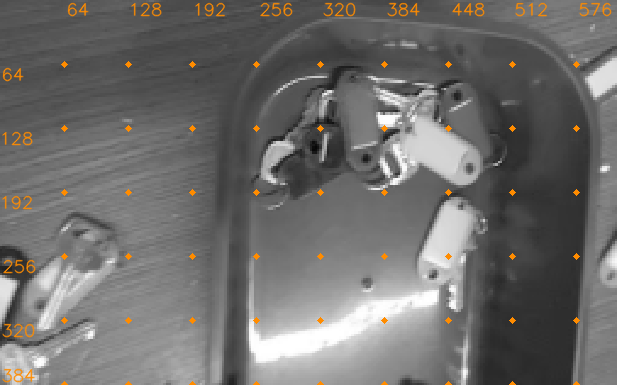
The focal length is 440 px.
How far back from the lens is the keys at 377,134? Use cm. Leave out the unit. 21.6
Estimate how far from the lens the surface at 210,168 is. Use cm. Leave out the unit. 22.3
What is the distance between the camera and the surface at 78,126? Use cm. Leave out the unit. 20.7
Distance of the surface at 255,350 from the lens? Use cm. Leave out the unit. 23.8
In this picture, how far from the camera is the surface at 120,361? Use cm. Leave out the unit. 22.5
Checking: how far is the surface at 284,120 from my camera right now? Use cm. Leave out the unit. 22.3
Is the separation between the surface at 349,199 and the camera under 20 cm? No.
